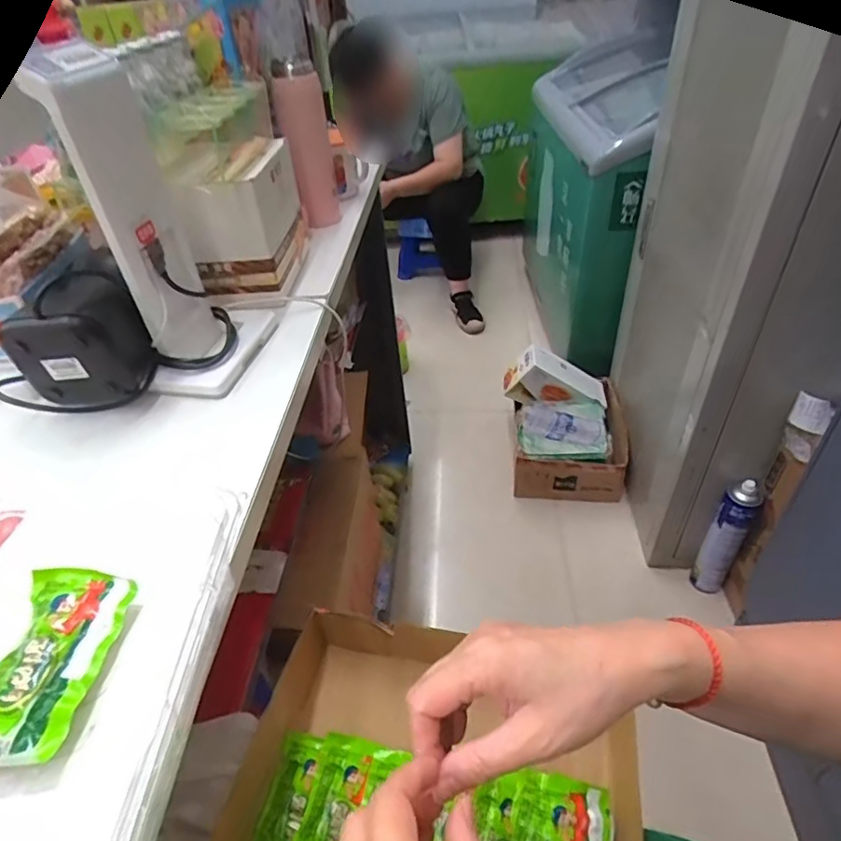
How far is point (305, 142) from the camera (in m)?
0.731
